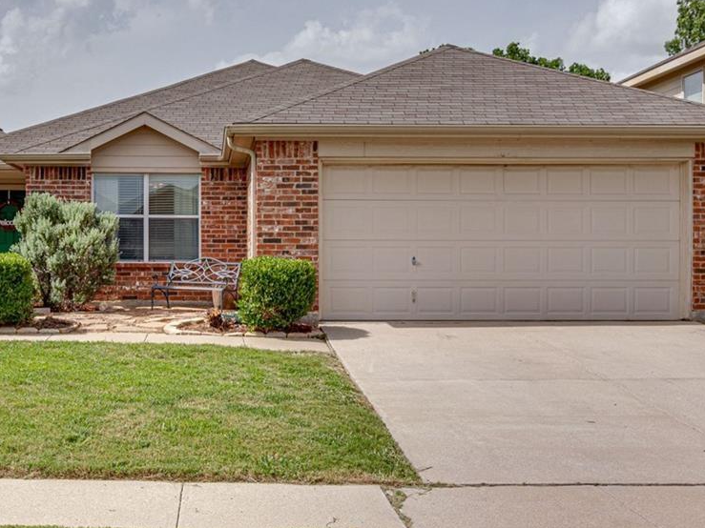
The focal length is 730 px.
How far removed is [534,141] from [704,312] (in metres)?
3.73

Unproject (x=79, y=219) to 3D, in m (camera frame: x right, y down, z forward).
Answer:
(-4.50, -0.73, 11.92)

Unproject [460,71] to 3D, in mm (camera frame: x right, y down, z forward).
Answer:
(1885, -3385, 12826)

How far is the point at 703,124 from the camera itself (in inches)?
433

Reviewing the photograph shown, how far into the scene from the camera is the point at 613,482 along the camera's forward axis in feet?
15.6

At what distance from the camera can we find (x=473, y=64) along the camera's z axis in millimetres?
13169

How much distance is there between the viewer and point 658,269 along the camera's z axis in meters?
11.5

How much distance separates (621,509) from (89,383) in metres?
4.53

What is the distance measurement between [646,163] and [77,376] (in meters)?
8.87

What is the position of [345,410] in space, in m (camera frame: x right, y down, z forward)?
(-0.06, 1.22, 6.08)

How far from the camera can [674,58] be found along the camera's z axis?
1722 cm

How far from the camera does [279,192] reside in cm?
1092

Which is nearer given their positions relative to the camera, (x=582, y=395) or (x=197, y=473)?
(x=197, y=473)

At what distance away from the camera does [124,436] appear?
511 centimetres

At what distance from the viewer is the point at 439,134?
1082 cm

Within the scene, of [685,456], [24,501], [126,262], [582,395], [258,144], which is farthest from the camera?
[126,262]

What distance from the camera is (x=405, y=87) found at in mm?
12068

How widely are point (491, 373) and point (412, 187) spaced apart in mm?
4173

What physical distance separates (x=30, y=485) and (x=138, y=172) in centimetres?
986

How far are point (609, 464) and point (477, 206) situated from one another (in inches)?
262

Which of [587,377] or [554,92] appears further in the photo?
[554,92]

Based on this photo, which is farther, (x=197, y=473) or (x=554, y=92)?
(x=554, y=92)

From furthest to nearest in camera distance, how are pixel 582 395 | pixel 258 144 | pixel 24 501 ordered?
pixel 258 144
pixel 582 395
pixel 24 501
